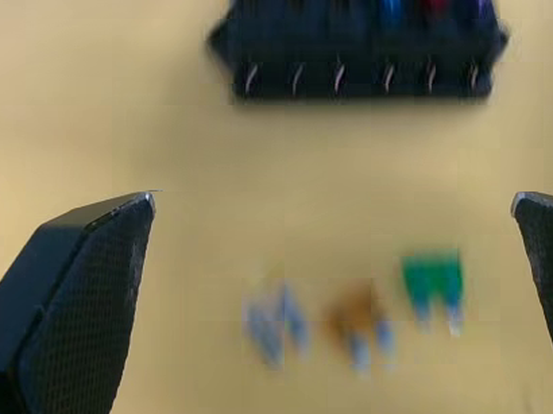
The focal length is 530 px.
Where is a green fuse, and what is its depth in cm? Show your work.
Position in the image: (433, 277)
Opposite edges: (408, 297), (462, 293)
Span in the image = √((462 - 408)² + (297 - 293)²) = 54 px
Physical span ≈ 1.6 cm
Depth = focal length · physical span / span in the image = 530 · 1.6 / 54 = 15.7 cm
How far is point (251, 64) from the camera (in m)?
0.181
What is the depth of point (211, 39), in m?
0.204
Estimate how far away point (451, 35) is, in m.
0.175
